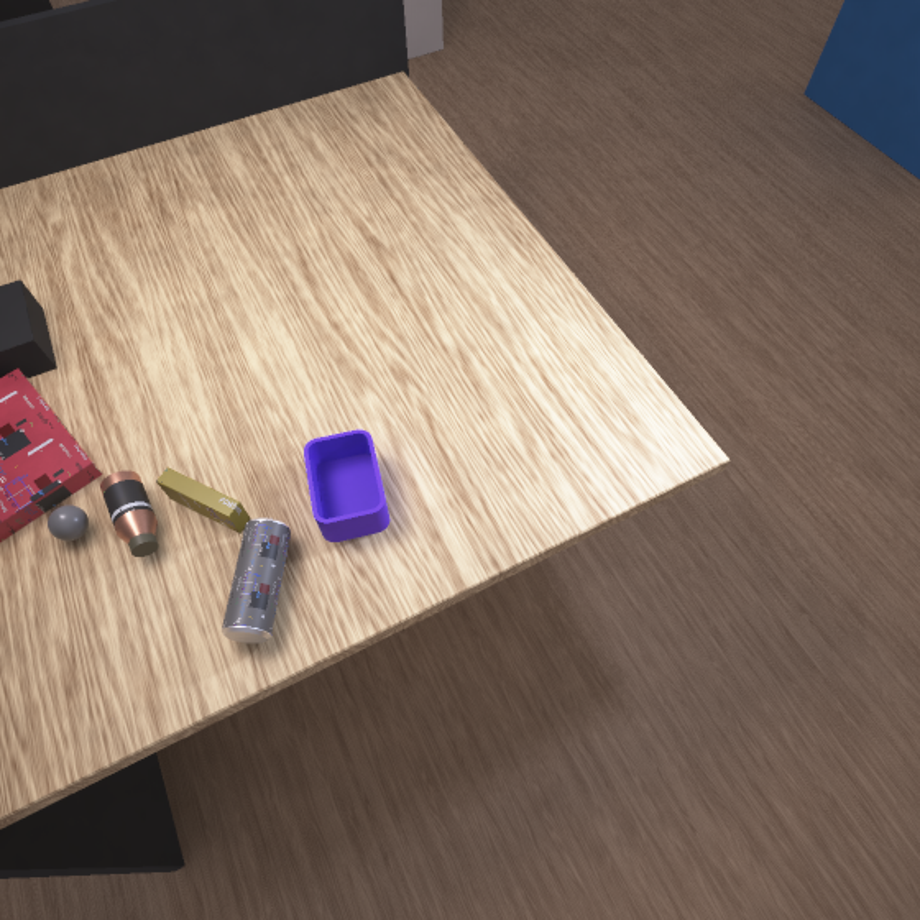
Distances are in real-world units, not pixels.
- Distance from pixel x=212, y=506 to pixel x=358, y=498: 6.8 inches
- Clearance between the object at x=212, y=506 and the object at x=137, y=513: 0.8 inches
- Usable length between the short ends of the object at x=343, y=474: 4.3 inches
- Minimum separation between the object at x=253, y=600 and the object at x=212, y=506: 0.6 inches
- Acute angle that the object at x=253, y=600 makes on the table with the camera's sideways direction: 87 degrees
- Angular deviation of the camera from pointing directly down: 31 degrees
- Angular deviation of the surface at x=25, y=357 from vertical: 0 degrees
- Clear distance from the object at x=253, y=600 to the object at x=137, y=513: 4.0 inches
